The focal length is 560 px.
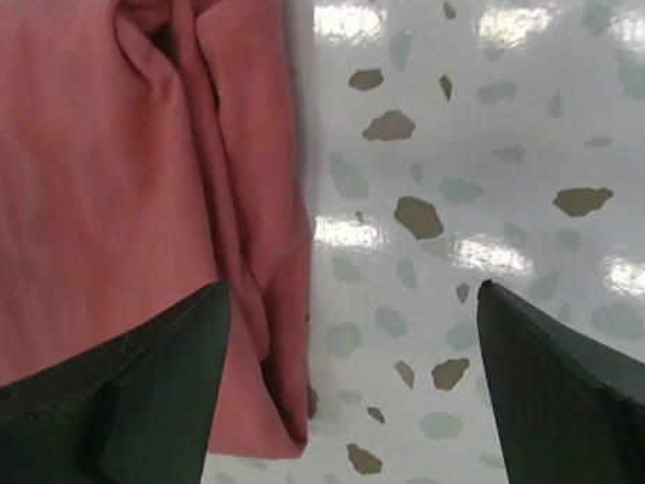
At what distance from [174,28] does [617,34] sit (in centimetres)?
15.7

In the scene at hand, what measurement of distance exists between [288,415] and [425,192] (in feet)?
0.410

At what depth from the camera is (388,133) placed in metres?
0.217

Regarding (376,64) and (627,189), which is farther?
(376,64)

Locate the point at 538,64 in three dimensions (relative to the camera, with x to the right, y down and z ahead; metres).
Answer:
(0.076, -0.062, 0.188)

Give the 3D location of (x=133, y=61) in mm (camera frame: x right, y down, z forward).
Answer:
(-66, -64, 197)

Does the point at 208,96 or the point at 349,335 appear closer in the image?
the point at 208,96

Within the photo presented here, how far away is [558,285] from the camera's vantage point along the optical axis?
209 mm

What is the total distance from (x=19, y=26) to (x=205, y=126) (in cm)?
8.7

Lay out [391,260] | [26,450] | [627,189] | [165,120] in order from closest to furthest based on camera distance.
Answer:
[26,450], [627,189], [165,120], [391,260]

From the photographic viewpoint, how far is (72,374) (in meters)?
0.088

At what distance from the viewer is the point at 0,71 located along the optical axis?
240 mm

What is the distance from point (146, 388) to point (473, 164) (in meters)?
0.153

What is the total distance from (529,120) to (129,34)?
14.4 centimetres

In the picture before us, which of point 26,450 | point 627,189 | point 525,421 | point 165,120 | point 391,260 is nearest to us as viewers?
point 26,450

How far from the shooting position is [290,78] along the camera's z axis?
216mm

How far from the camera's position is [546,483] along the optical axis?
3.69 inches

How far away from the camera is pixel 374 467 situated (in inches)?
10.64

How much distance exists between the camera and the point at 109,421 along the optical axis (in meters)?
0.080

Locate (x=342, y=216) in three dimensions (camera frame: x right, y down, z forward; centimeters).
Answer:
(0.9, -1.1, 23.6)

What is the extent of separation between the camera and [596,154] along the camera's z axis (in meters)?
0.190

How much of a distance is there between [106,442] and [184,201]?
0.487 ft
